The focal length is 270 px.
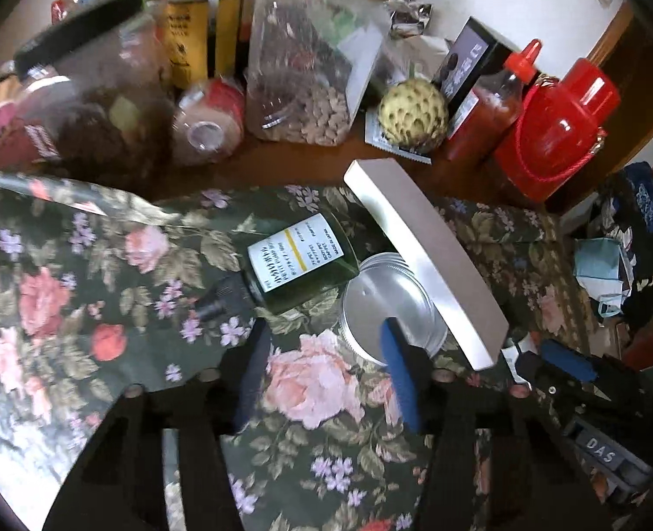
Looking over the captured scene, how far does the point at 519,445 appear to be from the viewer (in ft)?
0.142

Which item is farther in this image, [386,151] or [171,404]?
[386,151]

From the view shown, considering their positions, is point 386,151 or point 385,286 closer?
point 385,286

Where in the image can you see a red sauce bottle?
(487, 107)

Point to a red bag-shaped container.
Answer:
(557,129)

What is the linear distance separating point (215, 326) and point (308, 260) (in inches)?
2.67

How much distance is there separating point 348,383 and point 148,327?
12.2 centimetres

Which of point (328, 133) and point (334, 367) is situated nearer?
point (334, 367)

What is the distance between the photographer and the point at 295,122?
192mm

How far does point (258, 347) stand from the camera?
0.094 metres

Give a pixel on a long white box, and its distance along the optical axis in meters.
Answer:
[426,264], 0.147 meters

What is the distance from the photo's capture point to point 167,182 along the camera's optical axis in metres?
0.167

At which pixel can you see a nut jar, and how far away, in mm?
(300, 77), 162 mm

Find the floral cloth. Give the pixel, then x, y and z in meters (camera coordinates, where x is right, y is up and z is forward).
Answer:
[109, 281], at (-0.139, -0.012, 0.130)

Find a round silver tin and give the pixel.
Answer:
(387, 312)

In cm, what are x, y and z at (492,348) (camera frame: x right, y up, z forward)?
(10.3, -5.2, 13.7)

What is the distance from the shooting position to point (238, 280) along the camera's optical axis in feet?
0.433

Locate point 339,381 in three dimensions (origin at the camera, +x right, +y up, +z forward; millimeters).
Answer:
(8, -66, 143)

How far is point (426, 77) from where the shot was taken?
10.79 inches

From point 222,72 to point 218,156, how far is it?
0.097 metres

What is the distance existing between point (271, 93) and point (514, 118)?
0.230m

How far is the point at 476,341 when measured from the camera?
13.7 centimetres

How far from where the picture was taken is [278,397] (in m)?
0.132
